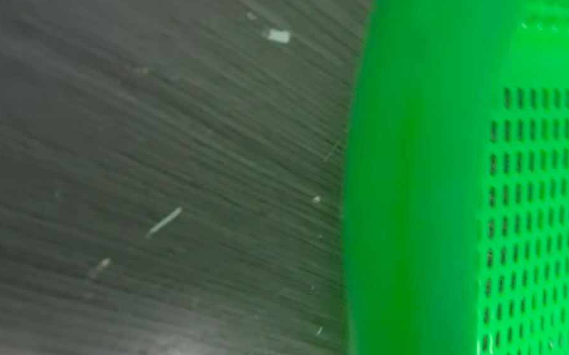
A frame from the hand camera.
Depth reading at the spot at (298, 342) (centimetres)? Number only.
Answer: 14.6
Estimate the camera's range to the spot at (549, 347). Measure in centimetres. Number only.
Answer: 16.2
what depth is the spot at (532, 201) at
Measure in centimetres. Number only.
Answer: 14.8
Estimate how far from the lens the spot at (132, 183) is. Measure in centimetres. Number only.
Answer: 12.6
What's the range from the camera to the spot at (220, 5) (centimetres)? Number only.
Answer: 12.6
